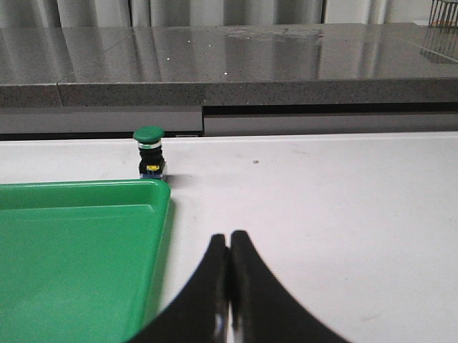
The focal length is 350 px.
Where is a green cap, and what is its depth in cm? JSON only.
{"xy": [147, 135], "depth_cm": 42.9}
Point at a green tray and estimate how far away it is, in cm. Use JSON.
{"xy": [80, 242], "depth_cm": 37.1}
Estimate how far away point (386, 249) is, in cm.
36.0
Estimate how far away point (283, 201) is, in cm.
43.3
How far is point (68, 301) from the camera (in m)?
0.305
